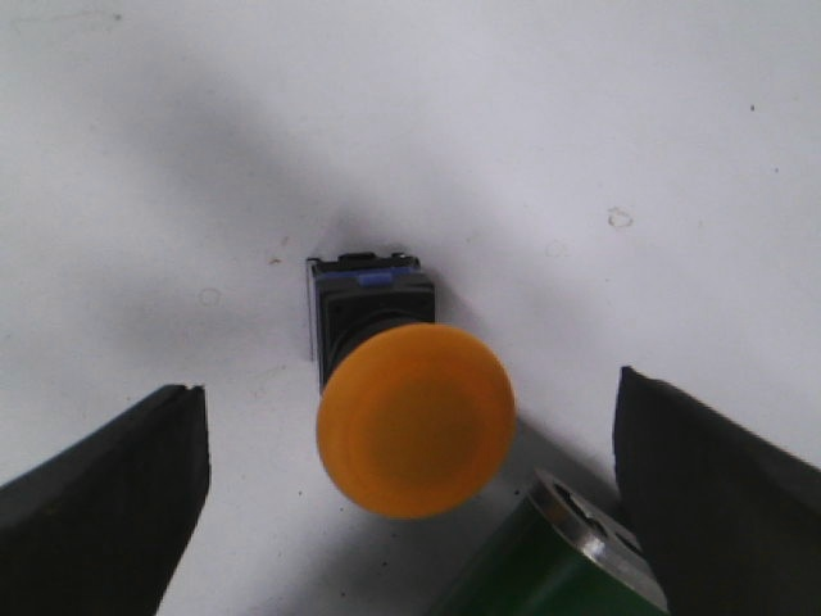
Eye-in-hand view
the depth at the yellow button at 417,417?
12 cm
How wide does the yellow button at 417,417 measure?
4 cm
